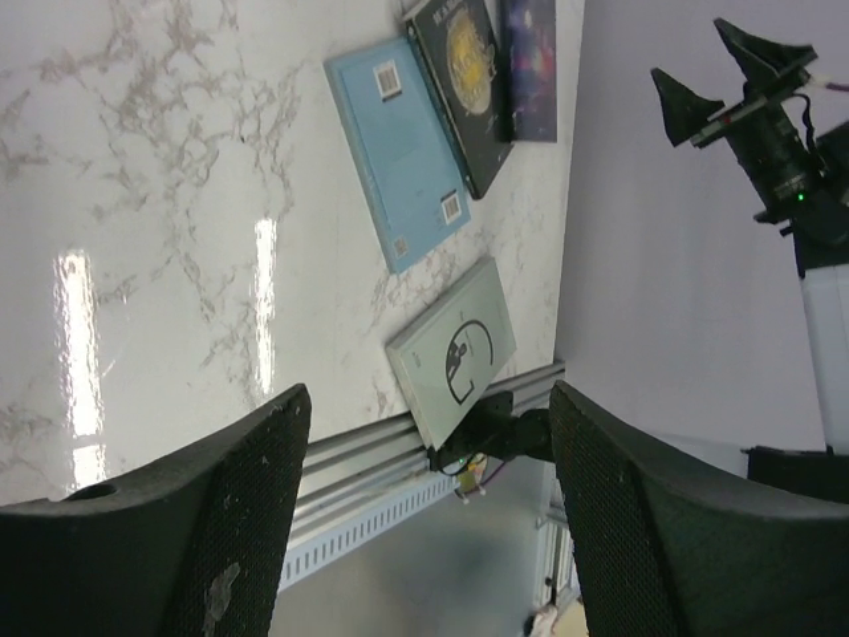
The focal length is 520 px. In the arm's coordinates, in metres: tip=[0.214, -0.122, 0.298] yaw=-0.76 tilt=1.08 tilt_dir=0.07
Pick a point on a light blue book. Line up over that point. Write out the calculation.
Light blue book: at (398, 159)
Going straight down, the gripper lands at: (70, 303)
Offset right in the image ≈ 0.299 m
Offset up in the image ≈ 0.115 m
Image right, in the arm's axes = (cos(yaw), sin(yaw)) = (cos(-0.76), sin(-0.76)) = (0.725, -0.689)
Image up, in the arm's axes = (-sin(yaw), cos(yaw)) = (0.689, 0.725)
Move = offset right × image right + offset up × image up = 0.299 × (0.725, -0.689) + 0.115 × (0.689, 0.725) = (0.296, -0.123) m
Goal = tip + move = (0.214, -0.122) + (0.296, -0.123) = (0.510, -0.245) m
Distance to move = √(0.296² + (-0.123)²) = 0.321 m
Already lined up (within 0.02 m)? 0.321 ≥ 0.02, so no
